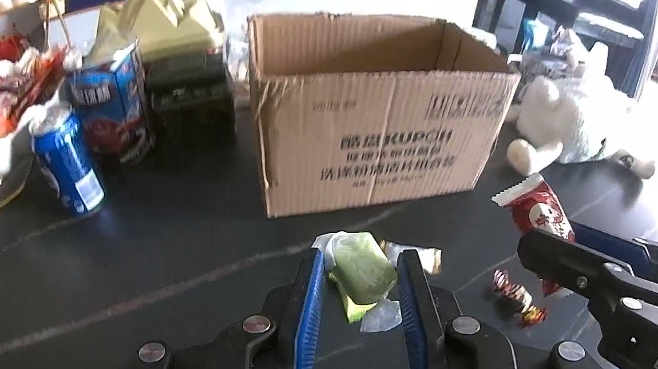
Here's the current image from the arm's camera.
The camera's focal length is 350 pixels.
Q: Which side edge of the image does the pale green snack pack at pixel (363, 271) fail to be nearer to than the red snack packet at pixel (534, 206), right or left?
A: Right
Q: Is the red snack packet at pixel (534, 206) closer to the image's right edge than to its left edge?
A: Yes
